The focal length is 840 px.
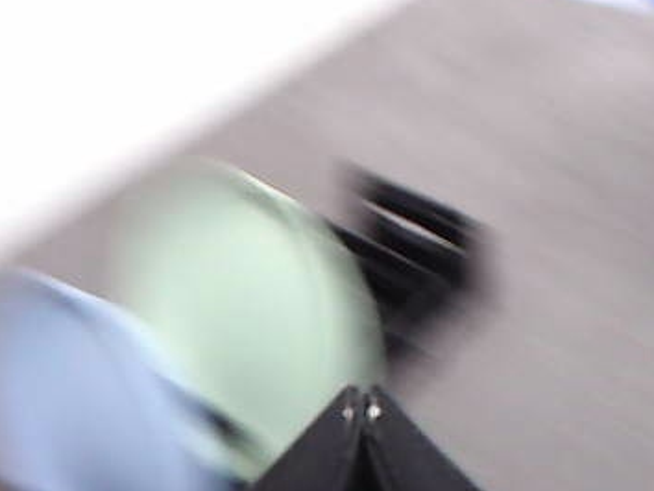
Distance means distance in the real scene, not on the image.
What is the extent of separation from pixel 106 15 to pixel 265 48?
21.9cm

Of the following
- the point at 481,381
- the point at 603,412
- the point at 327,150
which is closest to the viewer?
the point at 603,412

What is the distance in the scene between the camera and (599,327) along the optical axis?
627 mm

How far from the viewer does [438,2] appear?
41.61 inches

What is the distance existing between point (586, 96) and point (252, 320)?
48.2 centimetres

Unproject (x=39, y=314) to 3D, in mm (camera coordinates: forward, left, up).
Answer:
(510, 171, -41)

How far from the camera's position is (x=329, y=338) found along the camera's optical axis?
52.3 cm

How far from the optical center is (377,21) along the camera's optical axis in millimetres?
1045

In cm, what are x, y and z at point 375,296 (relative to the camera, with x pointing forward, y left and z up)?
(65.6, -3.9, -4.0)

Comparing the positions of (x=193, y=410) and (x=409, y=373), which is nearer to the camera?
(x=193, y=410)

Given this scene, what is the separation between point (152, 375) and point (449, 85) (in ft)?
1.913

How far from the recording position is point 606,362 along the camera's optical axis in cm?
60.2

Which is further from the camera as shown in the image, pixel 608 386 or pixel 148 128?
pixel 148 128

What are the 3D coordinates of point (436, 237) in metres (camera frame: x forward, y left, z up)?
(0.666, -0.088, 0.007)

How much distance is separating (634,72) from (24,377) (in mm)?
675

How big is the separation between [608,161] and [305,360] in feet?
1.303

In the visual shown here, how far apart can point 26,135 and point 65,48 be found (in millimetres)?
89

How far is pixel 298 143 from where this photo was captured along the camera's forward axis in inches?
34.39

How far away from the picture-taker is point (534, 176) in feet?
2.550

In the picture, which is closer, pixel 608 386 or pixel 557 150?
pixel 608 386

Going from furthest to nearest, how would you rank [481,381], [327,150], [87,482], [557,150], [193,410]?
[327,150], [557,150], [481,381], [87,482], [193,410]

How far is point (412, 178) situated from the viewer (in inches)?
31.68

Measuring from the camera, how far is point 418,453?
4.11 inches
